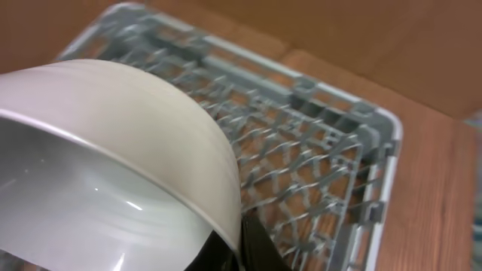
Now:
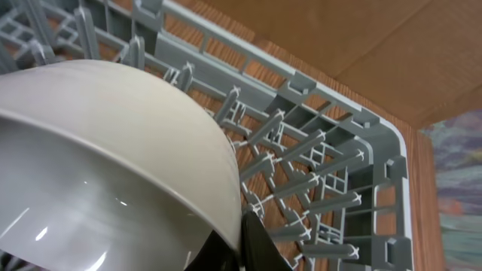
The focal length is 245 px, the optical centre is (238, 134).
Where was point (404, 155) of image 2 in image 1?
[398, 138]
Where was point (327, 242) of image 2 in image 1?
[330, 207]
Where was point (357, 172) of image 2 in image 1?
[366, 155]
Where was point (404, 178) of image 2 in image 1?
[390, 157]
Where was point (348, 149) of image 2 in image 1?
[358, 135]
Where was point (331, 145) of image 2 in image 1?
[345, 133]
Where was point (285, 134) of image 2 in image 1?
[303, 123]
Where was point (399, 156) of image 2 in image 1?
[393, 139]
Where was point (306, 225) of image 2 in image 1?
[314, 194]
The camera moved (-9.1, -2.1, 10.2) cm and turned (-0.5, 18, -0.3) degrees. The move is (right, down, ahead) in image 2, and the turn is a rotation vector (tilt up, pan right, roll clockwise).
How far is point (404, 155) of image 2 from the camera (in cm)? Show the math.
Match in image 1: (398, 138)
Lens distortion: small
With the camera's turn undone = (398, 138) rotated by (0.5, -18, 0.3) degrees = (304, 136)
Shift in x = 304 - 404 = -100 px
Pixels from centre = 304 - 238 = 66 px
Depth = (focal length * move right - pixels from centre * move ahead) / shift = (245 * (-9.1) - 66 * 10.2) / (-100) = (-2229.5 - 673.2) / (-100) = -2902.7 / (-100) = 29.0 cm
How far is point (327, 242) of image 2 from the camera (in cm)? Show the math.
Match in image 1: (330, 207)
Lens distortion: small
With the camera's turn undone = (330, 207) rotated by (0.5, -18, 0.3) degrees = (249, 200)
Shift in x = 249 - 327 = -78 px
Pixels from centre = 249 - 238 = 11 px
Depth = (focal length * move right - pixels from centre * move ahead) / shift = (245 * (-9.1) - 11 * 10.2) / (-78) = (-2229.5 - 112.2) / (-78) = -2341.7 / (-78) = 30.0 cm
